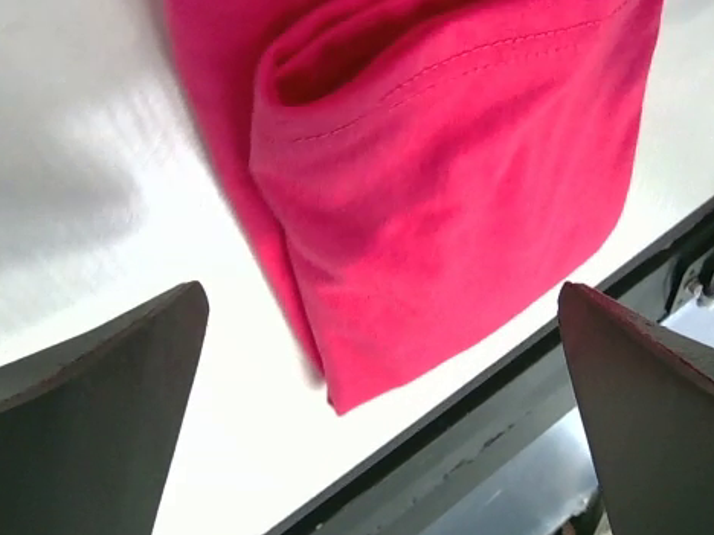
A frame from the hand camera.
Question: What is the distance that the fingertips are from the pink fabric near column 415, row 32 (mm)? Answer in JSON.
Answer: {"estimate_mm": 64}

